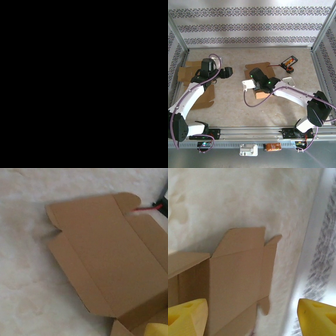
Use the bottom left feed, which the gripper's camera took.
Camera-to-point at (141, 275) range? Around 38.0 centimeters
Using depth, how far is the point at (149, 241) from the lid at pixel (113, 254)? Around 8.0 centimeters
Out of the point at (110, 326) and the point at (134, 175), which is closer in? The point at (110, 326)
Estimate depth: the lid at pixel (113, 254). Around 38.2 centimeters
